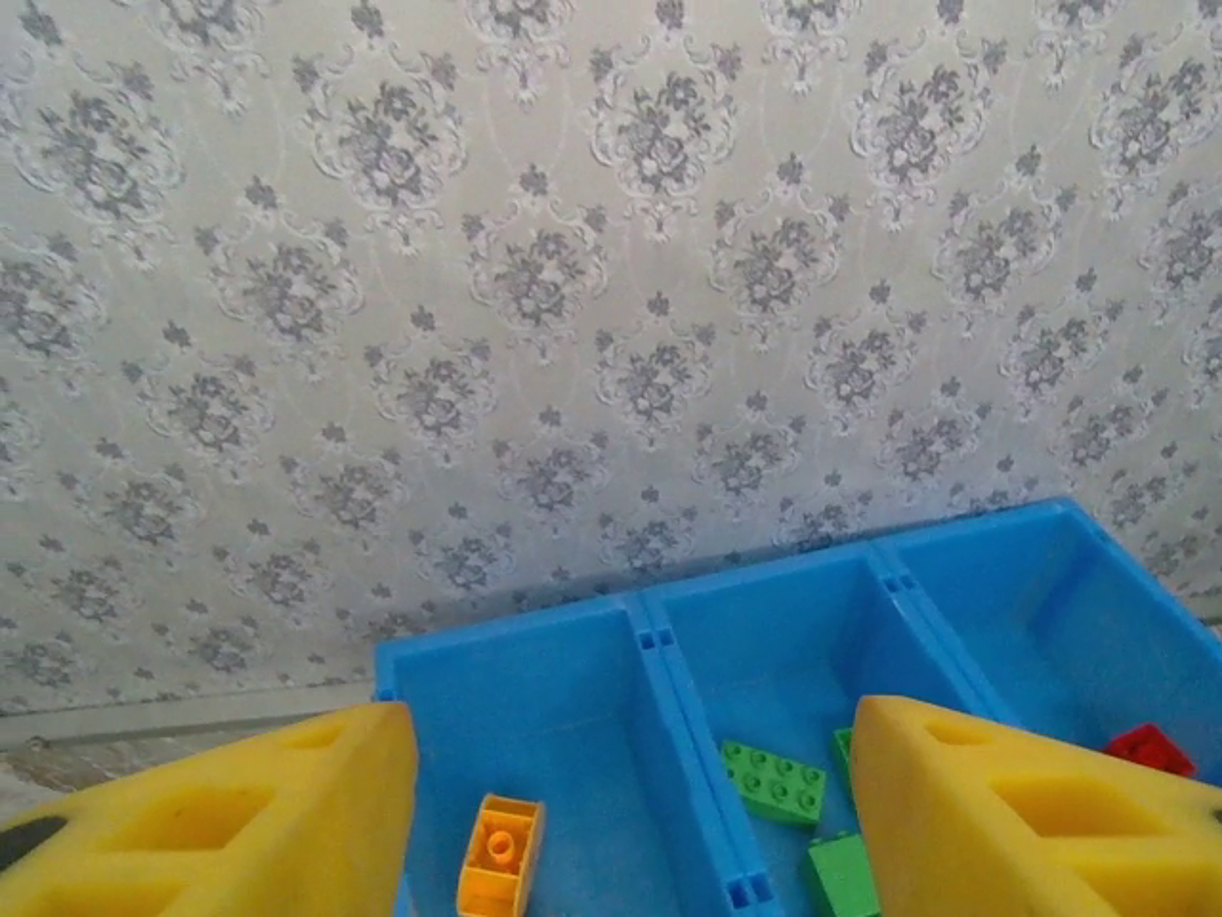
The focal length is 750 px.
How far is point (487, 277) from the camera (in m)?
0.355
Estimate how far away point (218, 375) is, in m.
0.371
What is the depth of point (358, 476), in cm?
42.2
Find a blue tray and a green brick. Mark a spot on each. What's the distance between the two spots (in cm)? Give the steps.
Blue tray: at (592, 707), depth: about 48.3 cm
Green brick: at (778, 788), depth: about 44.2 cm
Difference across the image: about 11.6 cm
Depth difference = 48.3 - 44.2 = 4.1 cm
Total distance = sqrt(difference across the image^2 + depth difference^2) = sqrt(11.6^2 + 4.1^2) = 12.3 cm
